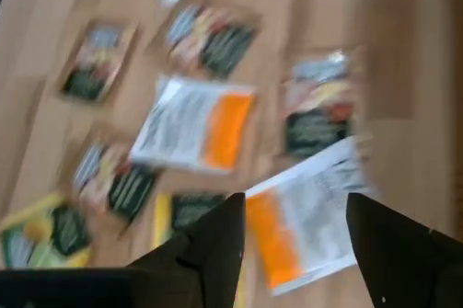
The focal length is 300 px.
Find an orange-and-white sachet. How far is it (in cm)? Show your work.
Position in the image: (306, 221)
Edge pixels: (292, 167), (336, 272)
Size in pixels = √((336 - 292)² + (272 - 167)²) = 114 px
Physical size ≈ 6.6 cm
Distance = focal length × physical size / size in pixels = 300 × 6.6 / 114 = 17.4 cm
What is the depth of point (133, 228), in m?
0.21
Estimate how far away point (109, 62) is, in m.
0.25
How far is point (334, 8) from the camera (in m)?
0.21
